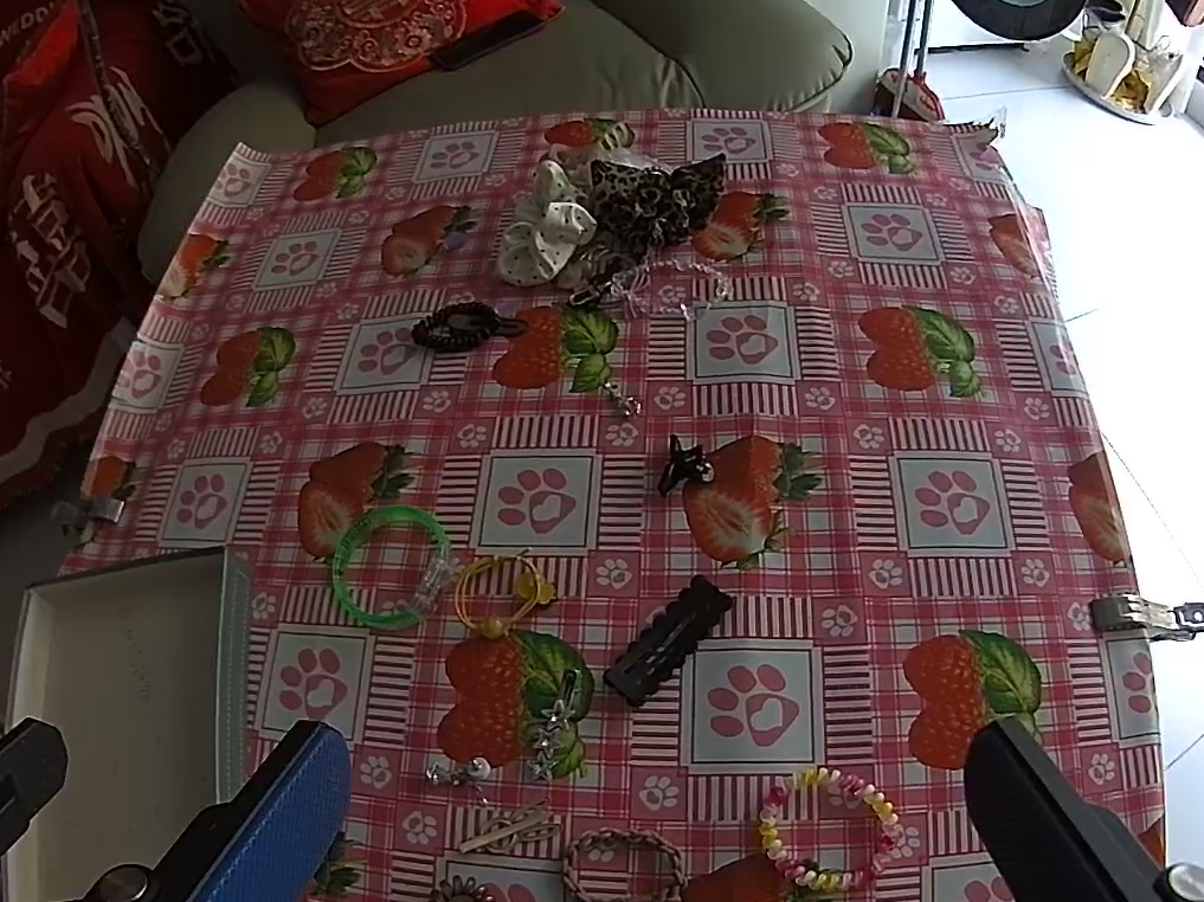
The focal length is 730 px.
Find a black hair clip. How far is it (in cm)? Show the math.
Position in the image: (689, 619)
Opposite edges: (618, 692), (718, 589)
Apparent span = sqrt((718 - 618)^2 + (692 - 589)^2) = 144 px
True span ≈ 7.9 cm
Depth = focal length * true span / apparent span = 730 * 7.9 / 144 = 40.0 cm
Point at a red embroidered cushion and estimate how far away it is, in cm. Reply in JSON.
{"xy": [361, 15], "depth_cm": 84.6}
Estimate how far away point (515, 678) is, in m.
0.392
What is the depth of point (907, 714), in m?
0.371
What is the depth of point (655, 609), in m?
0.407
